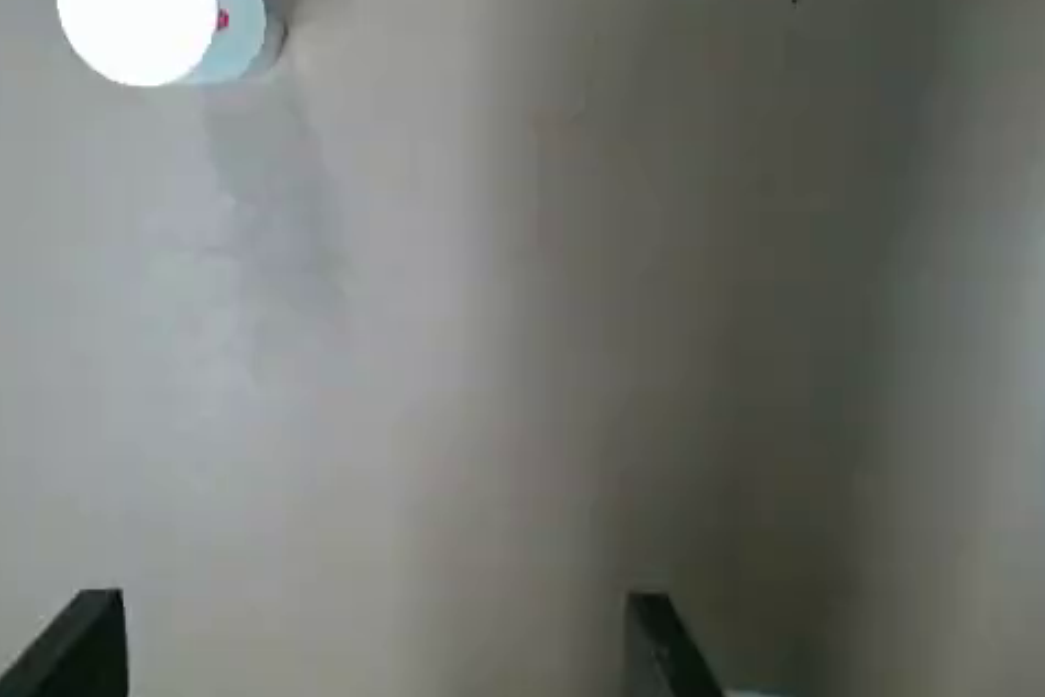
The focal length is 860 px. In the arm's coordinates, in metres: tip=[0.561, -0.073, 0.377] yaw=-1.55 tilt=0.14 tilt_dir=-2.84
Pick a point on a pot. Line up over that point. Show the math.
Pot: at (148, 5)
Spot straight below the gripper: (398, 251)
Error right in the image ≈ -0.088 m
Error up in the image ≈ 0.124 m
Image right, in the arm's axes = (cos(yaw), sin(yaw)) = (cos(-1.55), sin(-1.55)) = (0.021, -1.000)
Image up, in the arm's axes = (-sin(yaw), cos(yaw)) = (1.000, 0.021)
Move = error right * image right + error up * image up = -0.088 * (0.021, -1.000) + 0.124 * (1.000, 0.021) = (0.122, 0.091) m
Goal = tip + move = (0.561, -0.073) + (0.122, 0.091) = (0.683, 0.018) m
Distance to move = sqrt(0.122^2 + 0.091^2) = 0.152 m
Lined up before the move (within 0.02 m)? 0.152 >= 0.02, so no
